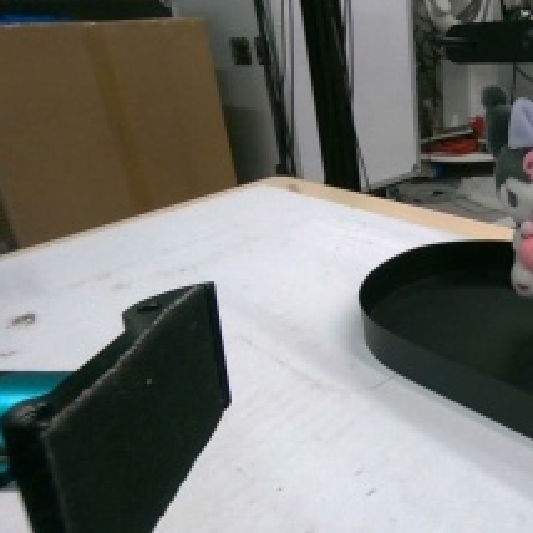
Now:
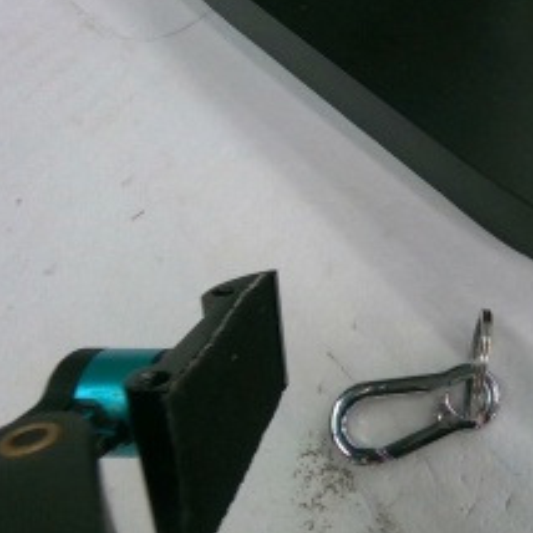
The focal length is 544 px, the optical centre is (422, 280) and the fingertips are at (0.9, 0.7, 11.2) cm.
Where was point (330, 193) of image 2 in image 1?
[506, 469]
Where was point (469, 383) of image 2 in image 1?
out of view
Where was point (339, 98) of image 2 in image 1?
[501, 409]
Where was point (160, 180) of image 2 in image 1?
[383, 469]
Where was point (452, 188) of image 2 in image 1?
out of view
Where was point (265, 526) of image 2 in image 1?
out of view
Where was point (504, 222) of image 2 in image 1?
out of view
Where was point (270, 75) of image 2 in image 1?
[443, 405]
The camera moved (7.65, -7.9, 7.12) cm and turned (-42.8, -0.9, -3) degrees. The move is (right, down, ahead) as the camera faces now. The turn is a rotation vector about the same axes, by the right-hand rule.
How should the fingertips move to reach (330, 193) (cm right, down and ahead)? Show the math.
Same point in image 1: (506, 469)
Lens distortion: small
Corrected for the turn = (506, 469) rotated by (42.8, 0.9, 3) degrees = (519, 47)
Shift in x = 519 - 330 = 189 px
Pixels from centre = 519 - 422 = 97 px
Depth = (focal length · move right - pixels from centre · move ahead) / shift = (544 · 7.65 - 97 · 7.12) / 189 = (4161.6 - 690.64) / 189 = 3470.96 / 189 = 18.4 cm
Right of the camera = (x - centre x) · depth / focal length = (330 - 422) · 18.4 / 544 = -3.1 cm
Down from the camera = (y - centre y) · depth / focal length = (193 - 280) · 18.4 / 544 = -2.9 cm
From the fingertips = (right, down, depth) - fingertips = (-3.1, -2.9, 18.4) - (0.9, 0.7, 11.2) = (-4.0, -3.6, 7.2) cm
Would closing now pinch that exact spot? no
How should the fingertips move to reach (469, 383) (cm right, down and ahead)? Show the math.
Same point in image 1: out of view, so can't triangulate
Depth ≈ 15.6 cm
Right of the camera = (x - centre x) · depth / focal length = (469 - 422) · 15.6 / 544 = 1.3 cm
Down from the camera = (y - centre y) · depth / focal length = (383 - 280) · 15.6 / 544 = 3.0 cm
From the fingertips = (right, down, depth) - fingertips = (1.3, 3.0, 15.6) - (0.9, 0.7, 11.2) = (0.4, 2.3, 4.4) cm
Would closing now pinch that exact spot? no
